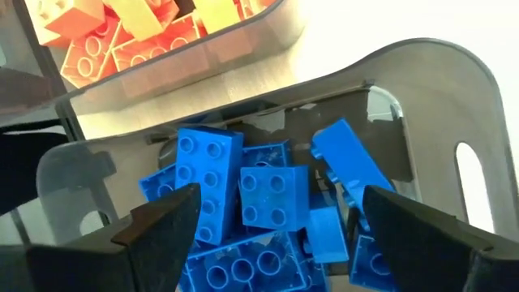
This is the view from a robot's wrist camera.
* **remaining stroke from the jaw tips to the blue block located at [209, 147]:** 3.6 centimeters.
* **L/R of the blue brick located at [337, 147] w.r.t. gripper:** Right.
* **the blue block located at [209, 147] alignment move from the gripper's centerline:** 3.8 centimeters to the left, 0.7 centimeters up.
